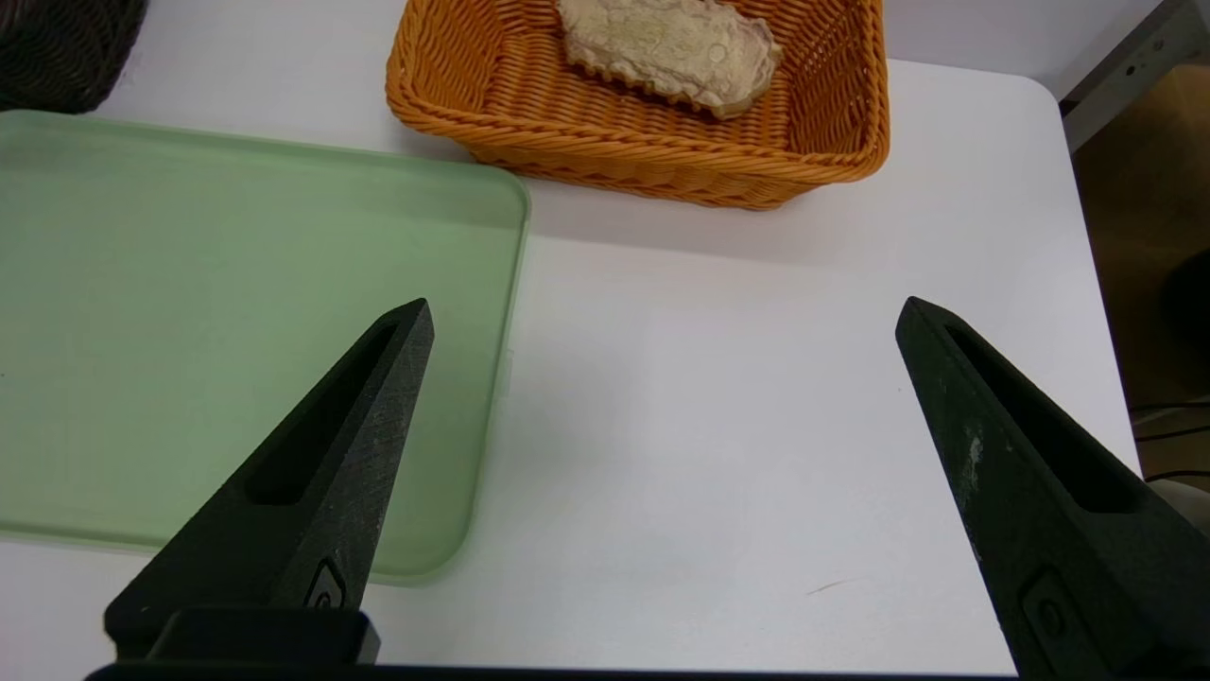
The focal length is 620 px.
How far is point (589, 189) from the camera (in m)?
0.434
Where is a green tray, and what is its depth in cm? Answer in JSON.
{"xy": [212, 253], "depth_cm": 39.4}
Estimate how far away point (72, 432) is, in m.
0.346
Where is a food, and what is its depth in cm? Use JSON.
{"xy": [686, 50], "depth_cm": 41.3}
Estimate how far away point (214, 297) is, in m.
0.383
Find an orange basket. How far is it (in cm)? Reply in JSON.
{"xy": [485, 88], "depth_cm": 44.9}
